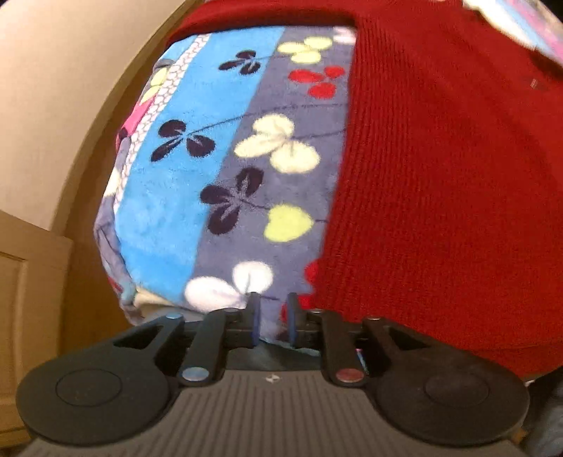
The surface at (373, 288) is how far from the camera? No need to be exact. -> Around 180 mm.
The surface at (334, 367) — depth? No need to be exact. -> Around 63 mm.
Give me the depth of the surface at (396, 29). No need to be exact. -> Around 236 mm.
